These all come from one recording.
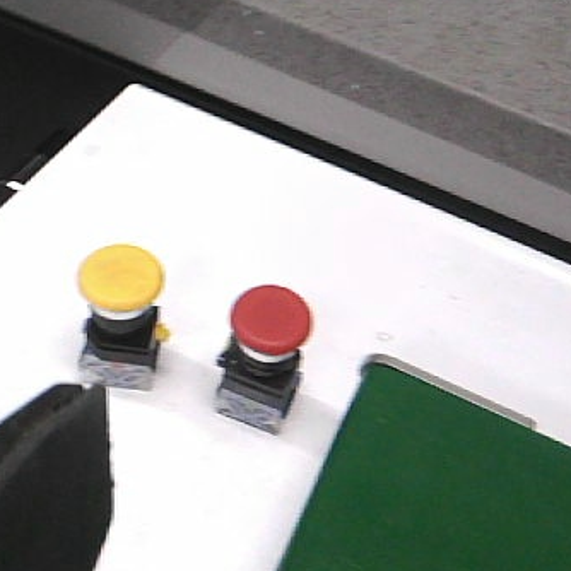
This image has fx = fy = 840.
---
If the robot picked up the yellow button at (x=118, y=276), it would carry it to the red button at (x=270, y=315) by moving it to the right in the frame.
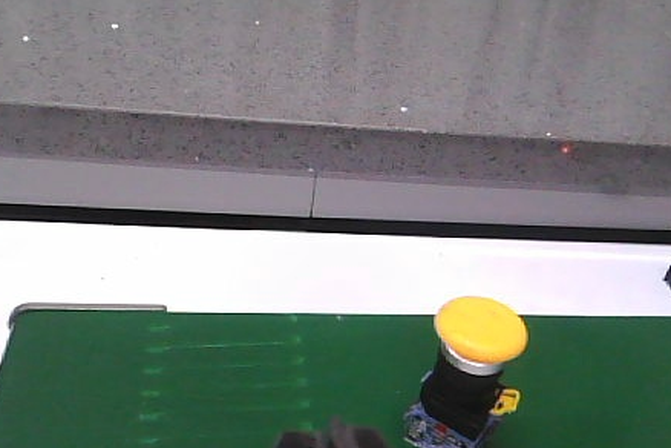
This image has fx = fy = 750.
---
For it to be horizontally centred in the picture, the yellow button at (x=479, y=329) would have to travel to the left.
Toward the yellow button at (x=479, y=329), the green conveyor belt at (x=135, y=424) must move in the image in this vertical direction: up.
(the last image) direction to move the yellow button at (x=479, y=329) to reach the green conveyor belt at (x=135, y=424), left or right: left
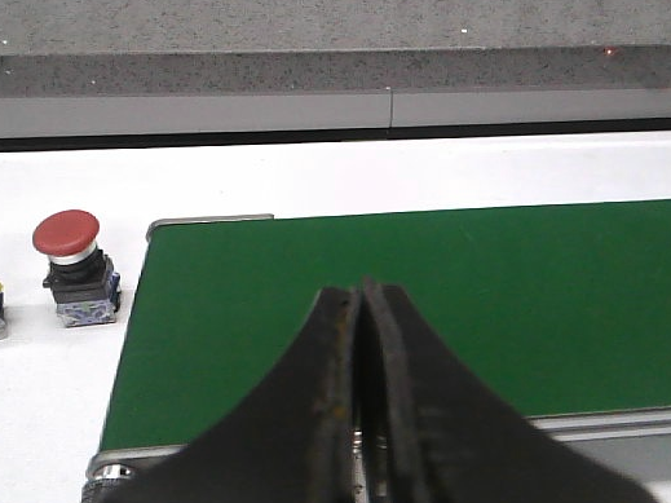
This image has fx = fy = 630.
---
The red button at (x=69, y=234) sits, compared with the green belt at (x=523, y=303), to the left in the photo.
